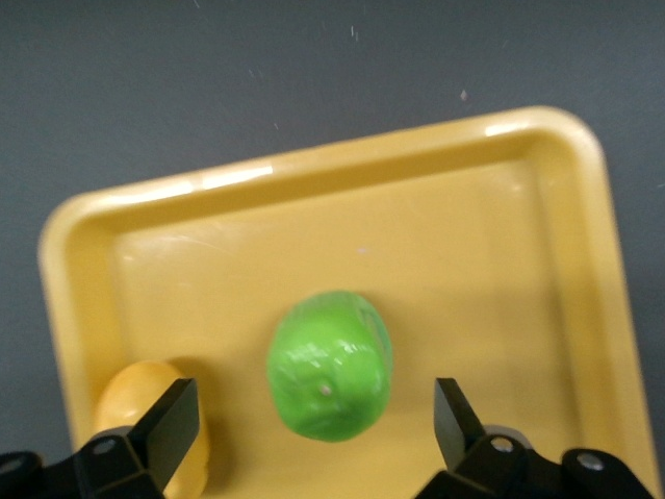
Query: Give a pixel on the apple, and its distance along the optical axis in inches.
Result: x=330, y=364, 7 inches
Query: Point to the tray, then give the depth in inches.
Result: x=310, y=171, 9 inches
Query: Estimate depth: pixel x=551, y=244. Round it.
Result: Its depth is about 9 inches.
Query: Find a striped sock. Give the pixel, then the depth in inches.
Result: I don't see a striped sock.
